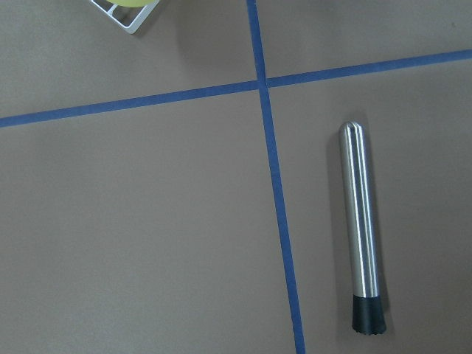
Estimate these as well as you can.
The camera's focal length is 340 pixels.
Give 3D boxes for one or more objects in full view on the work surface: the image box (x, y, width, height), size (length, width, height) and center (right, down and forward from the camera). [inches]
- silver metal muddler: [339, 122, 47, 212], [8.1, 1.2, 0.8], [4.9, 2.0, 13.6] in

